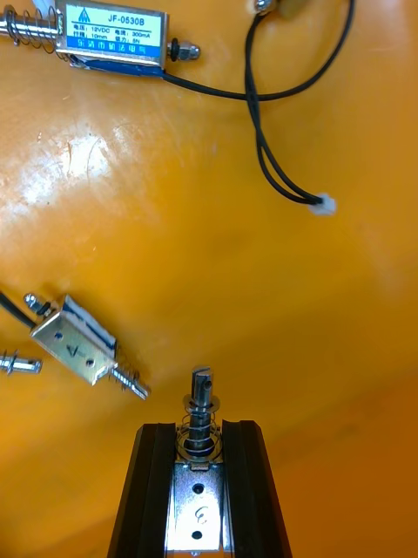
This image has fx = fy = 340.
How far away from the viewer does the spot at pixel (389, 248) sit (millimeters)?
137 mm or so.

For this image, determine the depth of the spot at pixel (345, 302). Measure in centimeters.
The depth is 14.2 cm.

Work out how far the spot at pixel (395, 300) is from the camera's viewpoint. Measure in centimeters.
14.5 cm or so.

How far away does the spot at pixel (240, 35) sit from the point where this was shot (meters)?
It's 0.108 m away.

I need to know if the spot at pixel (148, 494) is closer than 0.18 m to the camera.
Yes.

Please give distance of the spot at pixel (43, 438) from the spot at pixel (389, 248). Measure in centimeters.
Somewhere around 16.6 cm.

